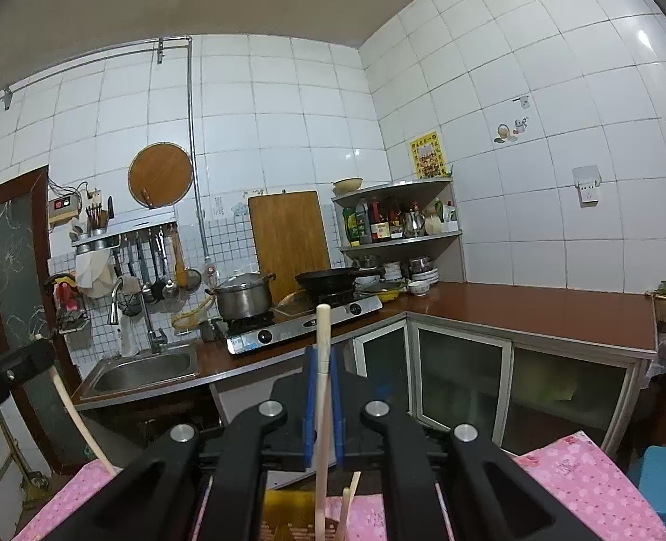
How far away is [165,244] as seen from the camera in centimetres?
125.7

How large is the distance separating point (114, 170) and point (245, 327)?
113.0 centimetres

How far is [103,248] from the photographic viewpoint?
3.433 feet

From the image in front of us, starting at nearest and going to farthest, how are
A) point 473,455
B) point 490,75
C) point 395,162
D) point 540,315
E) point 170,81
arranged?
point 473,455, point 540,315, point 490,75, point 170,81, point 395,162

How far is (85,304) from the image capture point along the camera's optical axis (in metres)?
1.081

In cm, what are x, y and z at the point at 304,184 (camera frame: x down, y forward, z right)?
(-52.9, 169.8, -17.4)

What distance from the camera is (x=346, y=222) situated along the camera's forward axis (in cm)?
180.2

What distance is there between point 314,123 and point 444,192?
3.115ft

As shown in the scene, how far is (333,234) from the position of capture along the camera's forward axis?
1.794 m

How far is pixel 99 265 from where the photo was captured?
101.3 centimetres

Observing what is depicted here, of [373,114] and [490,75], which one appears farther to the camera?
[373,114]

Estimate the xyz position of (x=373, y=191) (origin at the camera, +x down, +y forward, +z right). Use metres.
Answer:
(-0.457, 1.615, 0.234)

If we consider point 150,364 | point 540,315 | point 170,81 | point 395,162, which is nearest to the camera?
point 540,315

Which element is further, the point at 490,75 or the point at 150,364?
the point at 490,75

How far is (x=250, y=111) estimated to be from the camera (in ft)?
4.964

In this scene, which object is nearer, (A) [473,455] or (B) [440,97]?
(A) [473,455]

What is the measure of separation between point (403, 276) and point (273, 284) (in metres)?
0.842

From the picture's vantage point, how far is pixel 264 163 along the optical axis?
1.571m

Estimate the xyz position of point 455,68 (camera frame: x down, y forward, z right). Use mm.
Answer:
(-1203, 1282, 741)

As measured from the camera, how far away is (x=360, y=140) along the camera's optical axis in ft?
6.245

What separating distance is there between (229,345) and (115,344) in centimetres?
78.8

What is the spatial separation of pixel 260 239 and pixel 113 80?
4.726 ft

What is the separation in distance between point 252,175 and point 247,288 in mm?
745
